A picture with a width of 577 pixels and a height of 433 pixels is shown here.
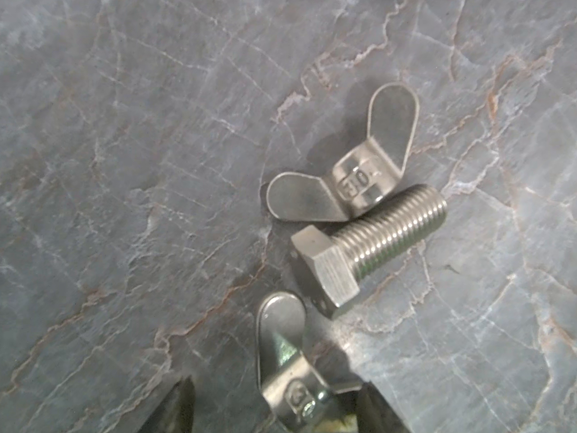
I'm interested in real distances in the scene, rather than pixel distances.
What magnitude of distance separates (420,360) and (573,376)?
0.060 meters

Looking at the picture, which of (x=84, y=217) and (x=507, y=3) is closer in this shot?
(x=84, y=217)

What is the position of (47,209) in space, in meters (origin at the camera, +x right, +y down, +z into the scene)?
(-0.077, -0.002, 0.092)

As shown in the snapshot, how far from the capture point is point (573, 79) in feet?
0.405

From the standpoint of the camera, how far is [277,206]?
99 millimetres

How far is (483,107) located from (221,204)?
0.101m

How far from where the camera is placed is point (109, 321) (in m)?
0.093

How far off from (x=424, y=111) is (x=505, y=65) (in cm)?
3.7

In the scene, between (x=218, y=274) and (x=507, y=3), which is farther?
(x=507, y=3)

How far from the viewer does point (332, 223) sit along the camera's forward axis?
0.329 ft

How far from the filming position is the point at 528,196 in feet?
0.387

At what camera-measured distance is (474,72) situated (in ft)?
0.384

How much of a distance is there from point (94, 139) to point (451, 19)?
132 millimetres

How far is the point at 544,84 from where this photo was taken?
4.78 inches

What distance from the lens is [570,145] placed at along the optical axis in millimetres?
122

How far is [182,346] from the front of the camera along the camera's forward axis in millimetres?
96

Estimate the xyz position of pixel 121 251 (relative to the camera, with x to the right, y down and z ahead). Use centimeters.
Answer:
(-5.4, 1.1, 9.4)

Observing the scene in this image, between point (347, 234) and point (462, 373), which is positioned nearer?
point (347, 234)

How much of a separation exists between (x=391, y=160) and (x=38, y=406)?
0.429ft

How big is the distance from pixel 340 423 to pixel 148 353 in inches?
2.61

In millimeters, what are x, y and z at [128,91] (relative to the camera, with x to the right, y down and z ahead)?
(-53, -38, 98)
